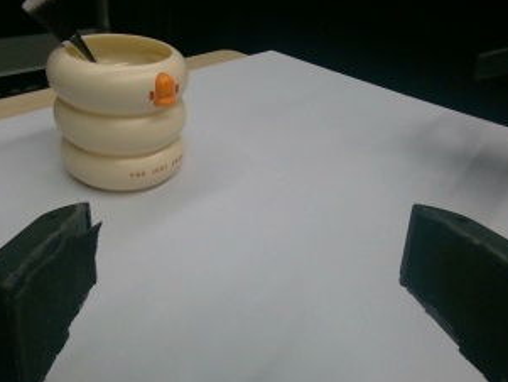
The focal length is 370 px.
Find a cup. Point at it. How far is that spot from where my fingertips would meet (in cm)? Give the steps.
Where the fingertips would meet: at (247, 222), depth ~ 11.4 cm
Cup: at (117, 109), depth ~ 24.7 cm
Forward = object depth - fingertip depth = 24.7 - 11.4 = 13.3 cm
Right of the fingertips ~ -7.6 cm
Down from the fingertips ~ -6.7 cm
Straight-line distance = sqrt(forward**2 + right**2 + down**2) = sqrt(13.3**2 + (-7.6)**2 + (-6.7)**2) = 16.7 cm
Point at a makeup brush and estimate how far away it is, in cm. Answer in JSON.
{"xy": [46, 16], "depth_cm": 23.8}
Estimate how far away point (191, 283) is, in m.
0.232
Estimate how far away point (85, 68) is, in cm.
23.9
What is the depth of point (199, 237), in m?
0.266
